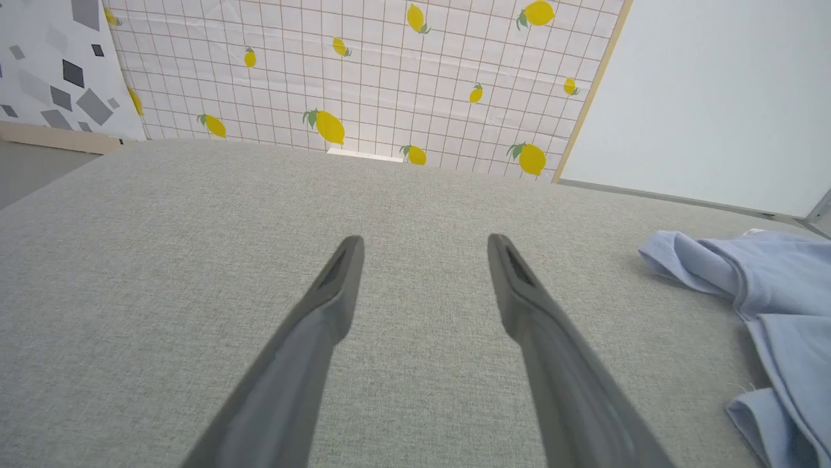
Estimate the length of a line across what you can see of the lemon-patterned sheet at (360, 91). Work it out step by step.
True size: about 121.2 cm
Endpoints: (135, 91), (595, 91)
Size in pixels = 595 - 135 = 460 px
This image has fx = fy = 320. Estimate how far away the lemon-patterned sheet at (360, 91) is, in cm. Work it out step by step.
Distance = focal length * true size / size in pixels = 320 * 121.2 / 460 = 84.3 cm
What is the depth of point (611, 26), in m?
0.701
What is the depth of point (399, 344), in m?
0.189
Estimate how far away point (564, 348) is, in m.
0.065
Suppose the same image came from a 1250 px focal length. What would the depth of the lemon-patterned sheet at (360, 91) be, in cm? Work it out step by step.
Distance = focal length * true size / size in pixels = 1250 * 121.2 / 460 = 329.3 cm
